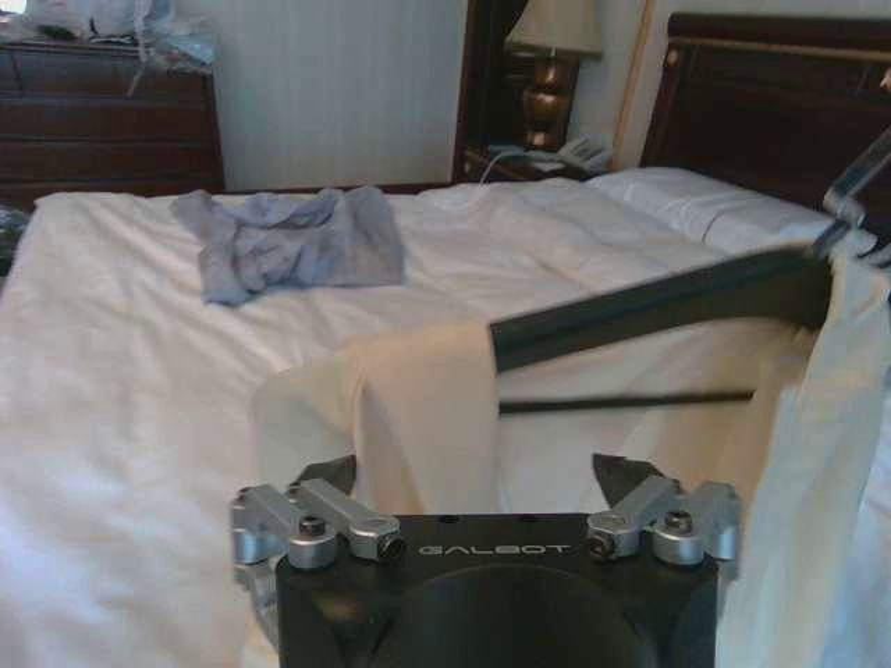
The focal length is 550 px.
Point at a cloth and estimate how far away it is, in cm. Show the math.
Location: (336, 237)
Edge pixels: (203, 248), (399, 243)
Span in the image = √((399 - 203)² + (248 - 243)²) = 196 px
True span ≈ 42.5 cm
Depth = focal length × true span / span in the image = 550 × 42.5 / 196 = 119.3 cm
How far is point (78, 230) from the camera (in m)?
1.18
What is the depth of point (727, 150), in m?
1.97
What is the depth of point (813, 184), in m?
1.73
